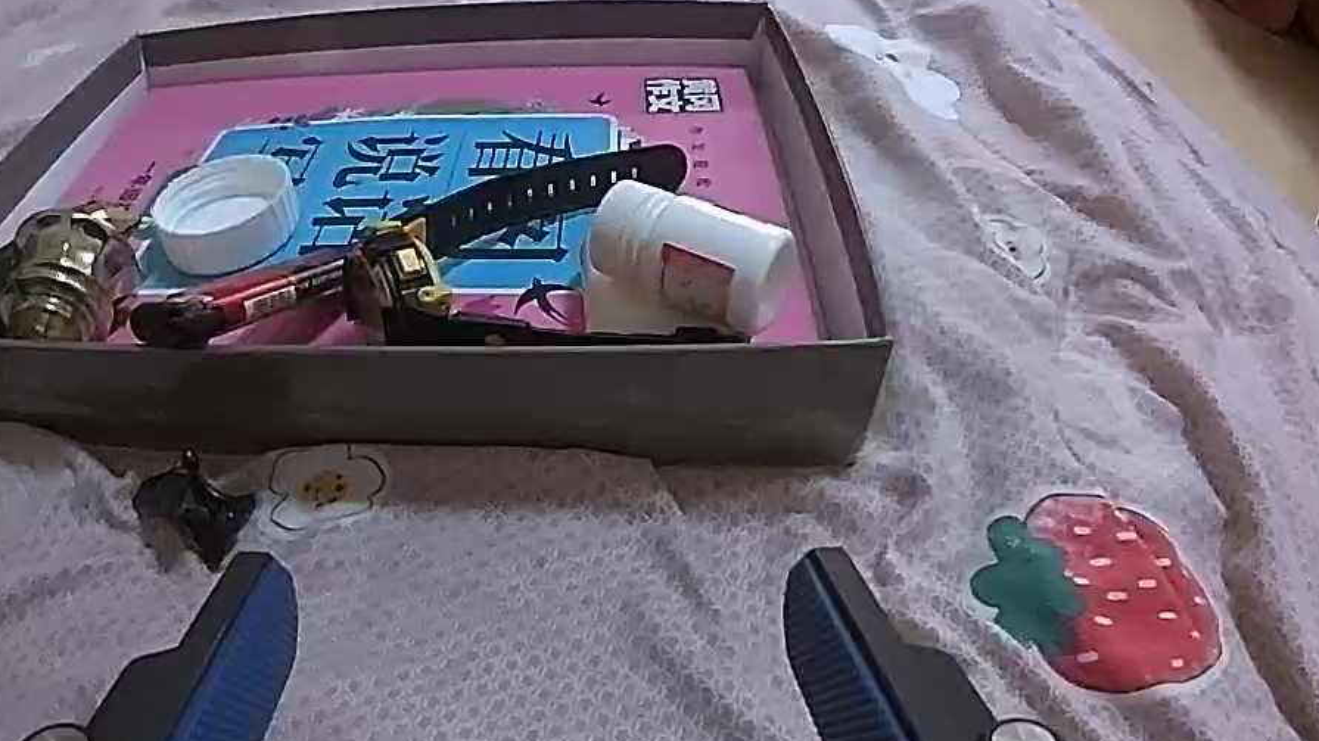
(1) If you traced a finger across the picture starting from its left side, would it hit the white bottle at pixel (x=722, y=265) after the white cap at pixel (x=224, y=212)? Format: JSON
Solution: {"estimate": "yes"}
(2) Taking horizontal pixel position as a number rising toward the right, does the white cap at pixel (x=224, y=212) score higher than the white bottle at pixel (x=722, y=265)? Format: JSON
Solution: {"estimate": "no"}
